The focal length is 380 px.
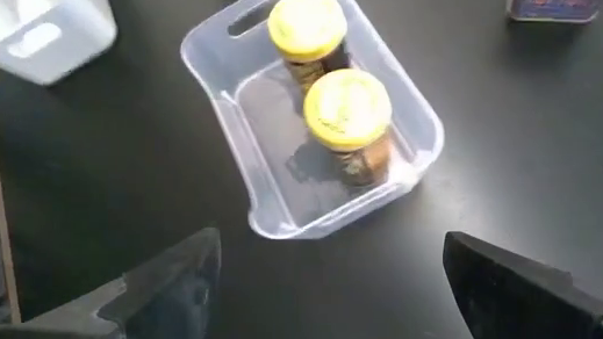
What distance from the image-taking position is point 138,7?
17.96 inches

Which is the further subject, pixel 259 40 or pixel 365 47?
pixel 259 40

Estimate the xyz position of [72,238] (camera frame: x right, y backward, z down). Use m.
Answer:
(-0.236, -0.382, 0.071)

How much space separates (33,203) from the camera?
0.409 metres

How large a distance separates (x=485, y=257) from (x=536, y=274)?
1.2cm

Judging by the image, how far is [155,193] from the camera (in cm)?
37.3

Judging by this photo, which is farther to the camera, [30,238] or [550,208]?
[30,238]

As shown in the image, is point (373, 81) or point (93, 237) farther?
point (93, 237)

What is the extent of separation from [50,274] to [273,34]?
33.3 centimetres

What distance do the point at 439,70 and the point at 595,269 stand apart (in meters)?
0.195

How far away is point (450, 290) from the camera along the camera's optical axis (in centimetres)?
28.3

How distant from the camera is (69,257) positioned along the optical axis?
37.6cm

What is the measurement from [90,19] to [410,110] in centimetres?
35.7

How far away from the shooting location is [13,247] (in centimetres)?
39.8

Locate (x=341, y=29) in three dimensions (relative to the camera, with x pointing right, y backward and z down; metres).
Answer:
(0.026, -0.248, -0.091)

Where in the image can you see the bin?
(270, 213)

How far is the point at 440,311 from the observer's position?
28.0cm

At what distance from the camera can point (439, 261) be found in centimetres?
29.1
